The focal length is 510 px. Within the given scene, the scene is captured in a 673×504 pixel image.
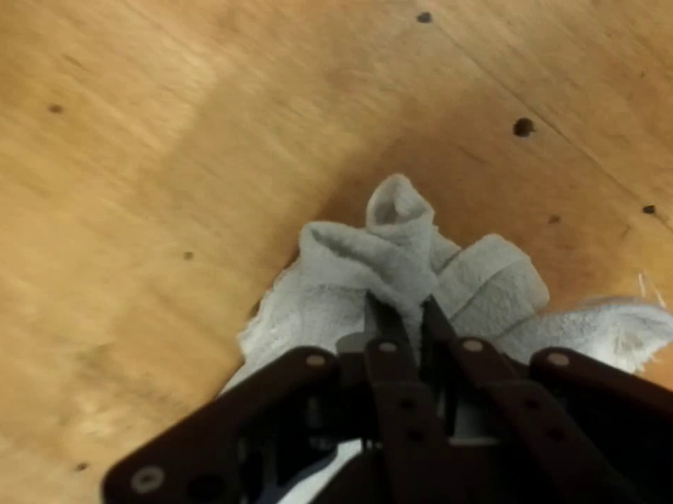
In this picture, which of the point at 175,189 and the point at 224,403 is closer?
the point at 224,403

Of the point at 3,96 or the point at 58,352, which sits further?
the point at 58,352

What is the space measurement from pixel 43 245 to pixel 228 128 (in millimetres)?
113

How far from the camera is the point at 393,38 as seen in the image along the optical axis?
0.802 feet

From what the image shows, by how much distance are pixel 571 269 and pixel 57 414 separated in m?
0.29

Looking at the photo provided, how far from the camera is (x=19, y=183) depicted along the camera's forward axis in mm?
249

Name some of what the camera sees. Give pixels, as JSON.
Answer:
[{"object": "white cloth", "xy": [348, 269]}]

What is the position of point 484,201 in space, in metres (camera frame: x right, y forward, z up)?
(0.075, 0.265, 0.026)

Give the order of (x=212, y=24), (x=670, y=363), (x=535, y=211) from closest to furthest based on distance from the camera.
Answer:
(x=212, y=24)
(x=535, y=211)
(x=670, y=363)

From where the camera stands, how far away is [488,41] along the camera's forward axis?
0.25 meters

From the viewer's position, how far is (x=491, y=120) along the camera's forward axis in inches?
10.07

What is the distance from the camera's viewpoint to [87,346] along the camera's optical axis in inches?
10.64

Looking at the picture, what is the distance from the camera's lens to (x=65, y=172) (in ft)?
0.82

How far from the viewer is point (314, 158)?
10.04 inches

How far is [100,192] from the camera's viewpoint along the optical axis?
0.827 feet

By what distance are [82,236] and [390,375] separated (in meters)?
0.20

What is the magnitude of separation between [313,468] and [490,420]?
0.138 ft

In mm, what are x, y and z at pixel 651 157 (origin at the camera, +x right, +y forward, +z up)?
(156, 265, 47)
